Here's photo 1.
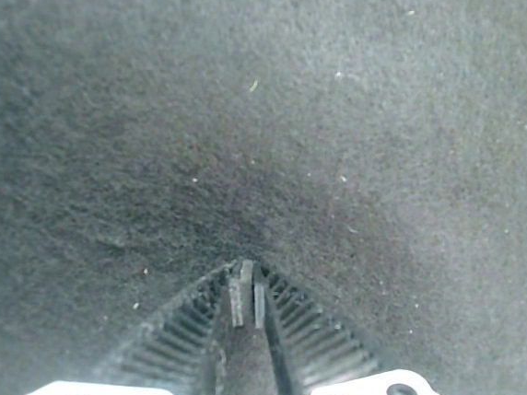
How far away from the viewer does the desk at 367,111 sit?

12.8 centimeters

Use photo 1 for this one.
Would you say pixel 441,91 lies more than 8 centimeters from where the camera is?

yes

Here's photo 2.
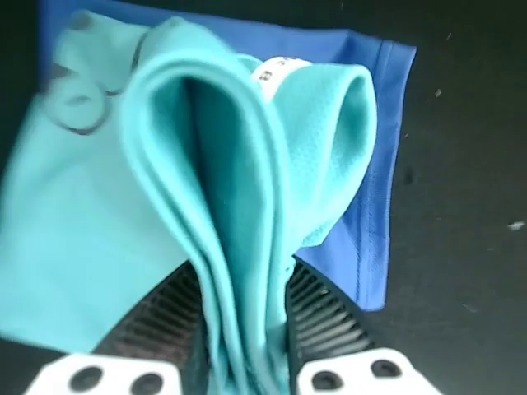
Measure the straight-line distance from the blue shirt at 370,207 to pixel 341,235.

2.7 centimeters

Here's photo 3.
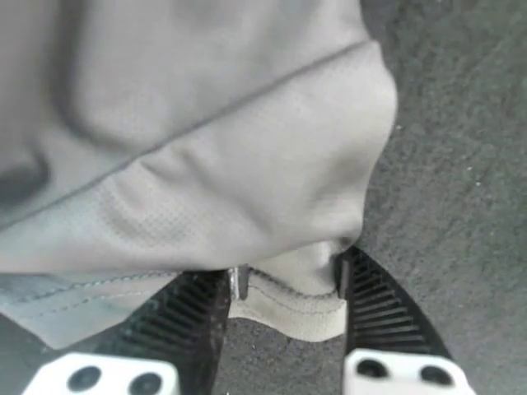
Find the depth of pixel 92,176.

10.7 centimeters

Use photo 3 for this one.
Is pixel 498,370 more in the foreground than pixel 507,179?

no

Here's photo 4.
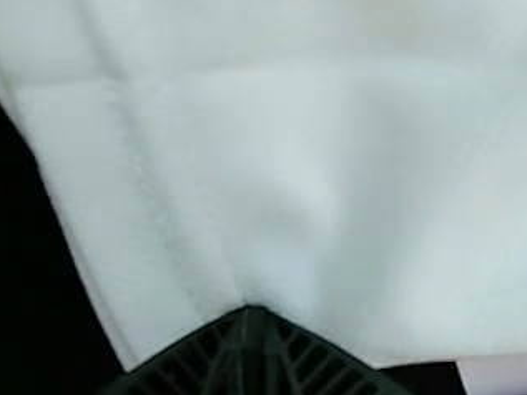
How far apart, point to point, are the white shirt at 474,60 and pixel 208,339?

7.2 centimeters

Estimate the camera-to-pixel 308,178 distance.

14.6 centimeters

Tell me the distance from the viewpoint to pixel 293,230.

14.8 centimeters

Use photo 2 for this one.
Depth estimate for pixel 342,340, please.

8.7 centimeters

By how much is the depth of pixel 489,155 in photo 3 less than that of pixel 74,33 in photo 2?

9.1 centimeters

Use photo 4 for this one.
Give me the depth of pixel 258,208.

14.7 centimeters

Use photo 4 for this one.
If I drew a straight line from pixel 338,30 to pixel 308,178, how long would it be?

2.9 centimeters

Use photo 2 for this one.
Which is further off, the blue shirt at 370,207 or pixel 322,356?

the blue shirt at 370,207

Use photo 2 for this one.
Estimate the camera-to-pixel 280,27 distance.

21.8 centimeters

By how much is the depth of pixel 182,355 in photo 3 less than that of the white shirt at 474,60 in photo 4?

5.7 centimeters

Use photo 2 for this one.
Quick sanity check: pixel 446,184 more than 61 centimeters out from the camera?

no

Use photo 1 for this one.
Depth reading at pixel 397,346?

14.7 centimeters

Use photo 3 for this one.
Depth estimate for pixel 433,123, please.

9.6 centimeters

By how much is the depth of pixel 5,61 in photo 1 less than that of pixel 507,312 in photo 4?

3.6 centimeters

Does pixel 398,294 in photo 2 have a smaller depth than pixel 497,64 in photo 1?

no

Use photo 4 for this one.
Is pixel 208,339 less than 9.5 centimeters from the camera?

no

